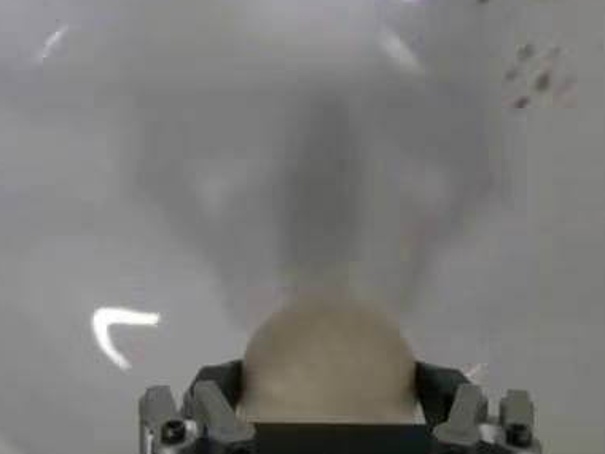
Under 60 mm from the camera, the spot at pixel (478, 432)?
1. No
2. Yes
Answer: 1. No
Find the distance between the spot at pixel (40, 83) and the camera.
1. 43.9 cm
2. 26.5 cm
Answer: 2. 26.5 cm
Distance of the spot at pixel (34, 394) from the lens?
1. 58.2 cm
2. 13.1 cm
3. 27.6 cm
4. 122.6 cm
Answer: 3. 27.6 cm
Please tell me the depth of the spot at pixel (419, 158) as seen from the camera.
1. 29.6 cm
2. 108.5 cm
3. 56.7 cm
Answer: 1. 29.6 cm
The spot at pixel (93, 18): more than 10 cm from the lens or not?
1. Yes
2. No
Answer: 1. Yes
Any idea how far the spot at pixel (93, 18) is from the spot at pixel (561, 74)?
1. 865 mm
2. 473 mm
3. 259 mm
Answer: 3. 259 mm
